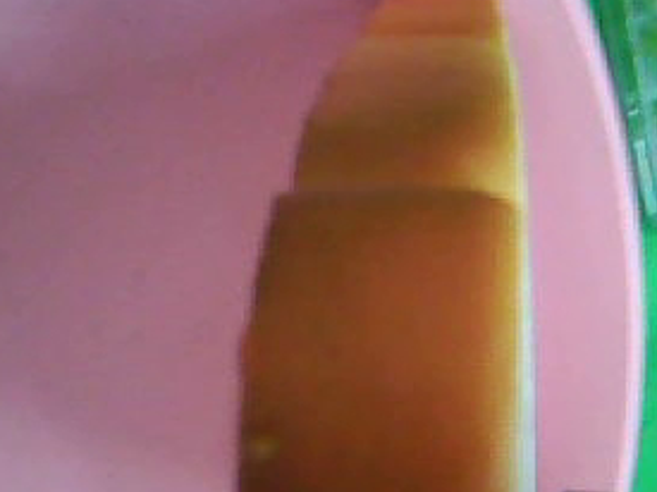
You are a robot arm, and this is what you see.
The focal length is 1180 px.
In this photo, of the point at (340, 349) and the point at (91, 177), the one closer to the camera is the point at (340, 349).
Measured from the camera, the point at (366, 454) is 2.9 inches away.
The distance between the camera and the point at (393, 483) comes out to 2.9 inches.
